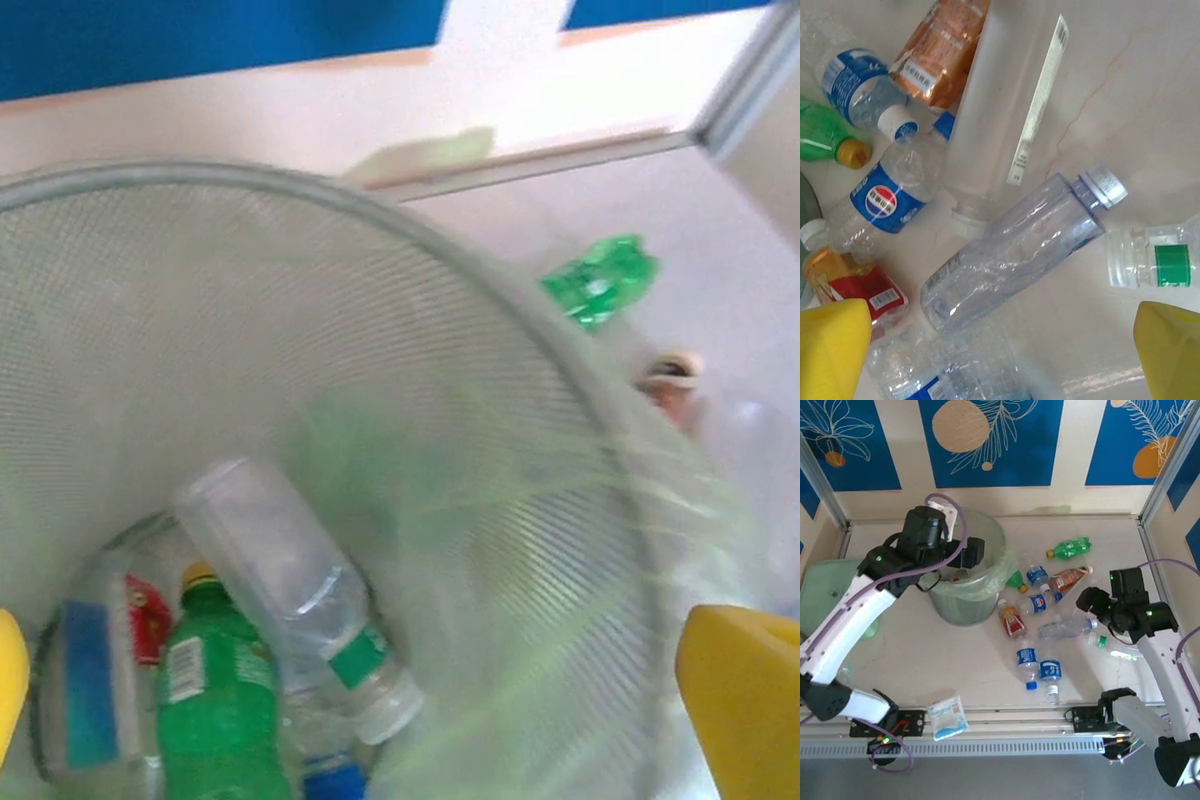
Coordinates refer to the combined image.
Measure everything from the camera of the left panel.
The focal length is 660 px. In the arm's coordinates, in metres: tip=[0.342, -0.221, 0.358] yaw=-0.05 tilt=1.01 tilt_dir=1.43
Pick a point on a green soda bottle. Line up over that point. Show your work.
Green soda bottle: at (214, 708)
Where the gripper would land: (278, 760)
Error right in the image ~ -0.033 m
Error up in the image ~ 0.021 m
Image right, in the arm's axes = (cos(yaw), sin(yaw)) = (cos(-0.05), sin(-0.05)) = (0.999, -0.050)
Image up, in the arm's axes = (-sin(yaw), cos(yaw)) = (0.050, 0.999)
Move = error right * image right + error up * image up = -0.033 * (0.999, -0.050) + 0.021 * (0.050, 0.999) = (-0.032, 0.023) m
Target = tip + move = (0.342, -0.221) + (-0.032, 0.023) = (0.310, -0.198) m
Distance to move = sqrt((-0.032)**2 + 0.023**2) = 0.039 m
Lined up before moving (within 0.02 m)? 0.039 >= 0.02, so no
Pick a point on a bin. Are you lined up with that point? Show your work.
Bin: at (222, 175)
Where the gripper would land: (278, 760)
Error right in the image ~ -0.034 m
Error up in the image ~ 0.163 m
Image right, in the arm's axes = (cos(yaw), sin(yaw)) = (cos(-0.05), sin(-0.05)) = (0.999, -0.050)
Image up, in the arm's axes = (-sin(yaw), cos(yaw)) = (0.050, 0.999)
Move = error right * image right + error up * image up = -0.034 * (0.999, -0.050) + 0.163 * (0.050, 0.999) = (-0.026, 0.165) m
Target = tip + move = (0.342, -0.221) + (-0.026, 0.165) = (0.316, -0.056) m
Distance to move = sqrt((-0.026)**2 + 0.165**2) = 0.167 m
Lined up (within 0.02 m)? 0.167 >= 0.02, so no
